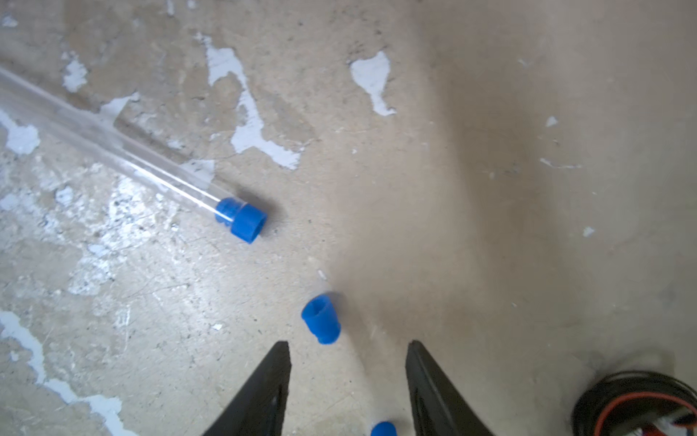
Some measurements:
Prompt: Calculate the end-effector-frame translation, excluding approach, that aligns the gripper with the tube at pixel (x=76, y=126).
A) 0.123 m left, 0.073 m down
B) 0.123 m left, 0.073 m up
C) 0.123 m right, 0.073 m up
D) 0.123 m right, 0.073 m down
Response: B)

Prompt: Do we move right or left to line up with the blue stopper at pixel (x=320, y=317)?
A) right
B) left
Response: B)

Prompt: How far to go forward till I'm level with the tube at pixel (x=76, y=126)?
A) 0.102 m
B) 0.014 m
C) 0.027 m
D) 0.052 m
Response: D)

Prompt: What distance is the blue stopper at pixel (x=320, y=317) from the camera at?
A) 0.124 m
B) 0.193 m
Response: A)

